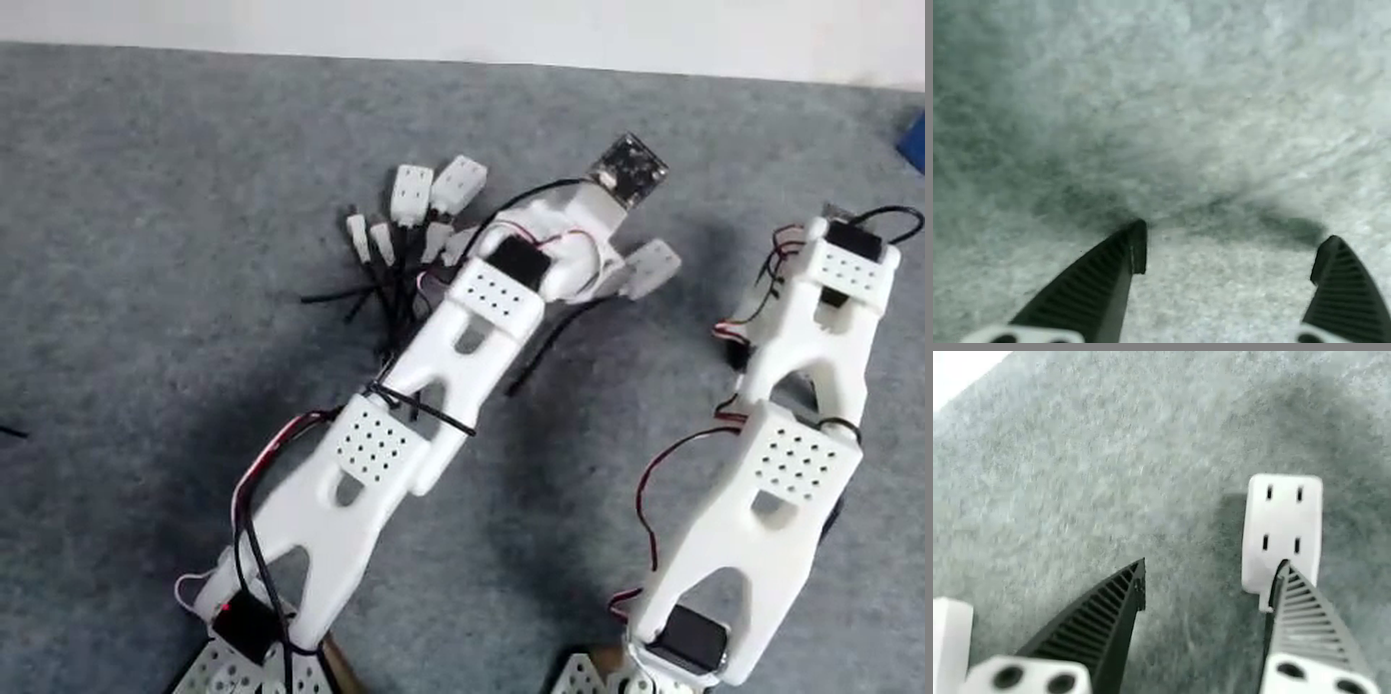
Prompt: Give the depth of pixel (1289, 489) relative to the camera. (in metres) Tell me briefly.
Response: Close to 0.139 meters.

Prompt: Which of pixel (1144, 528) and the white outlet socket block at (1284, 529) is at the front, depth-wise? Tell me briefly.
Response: The closer one is the white outlet socket block at (1284, 529).

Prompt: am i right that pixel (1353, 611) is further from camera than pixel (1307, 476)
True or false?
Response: false

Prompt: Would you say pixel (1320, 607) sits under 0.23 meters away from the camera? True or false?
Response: true

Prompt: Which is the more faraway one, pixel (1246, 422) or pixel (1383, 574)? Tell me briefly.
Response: Pixel (1246, 422), by depth.

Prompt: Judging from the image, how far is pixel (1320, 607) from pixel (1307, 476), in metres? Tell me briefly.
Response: It's about 0.076 meters.

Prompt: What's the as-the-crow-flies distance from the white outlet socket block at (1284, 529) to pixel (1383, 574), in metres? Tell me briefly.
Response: Looks like 0.043 meters.

